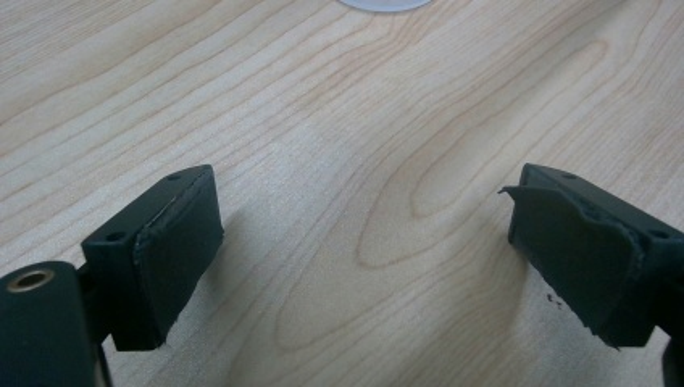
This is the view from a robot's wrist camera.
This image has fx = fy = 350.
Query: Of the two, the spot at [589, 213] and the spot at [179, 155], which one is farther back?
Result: the spot at [179, 155]
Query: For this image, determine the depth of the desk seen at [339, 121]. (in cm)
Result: 11.7 centimetres
